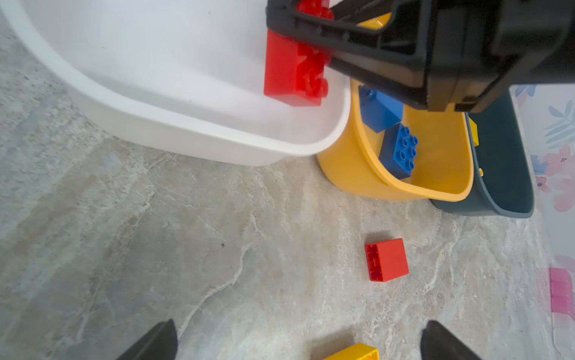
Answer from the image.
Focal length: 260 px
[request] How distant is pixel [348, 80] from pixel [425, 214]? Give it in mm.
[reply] Around 204 mm
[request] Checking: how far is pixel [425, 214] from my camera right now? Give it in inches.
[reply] Around 11.7 in
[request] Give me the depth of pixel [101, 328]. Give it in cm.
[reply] Around 13.1 cm
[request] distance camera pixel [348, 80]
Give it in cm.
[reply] Around 17.1 cm
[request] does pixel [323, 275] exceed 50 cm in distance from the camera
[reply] No
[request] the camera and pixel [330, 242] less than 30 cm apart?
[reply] Yes
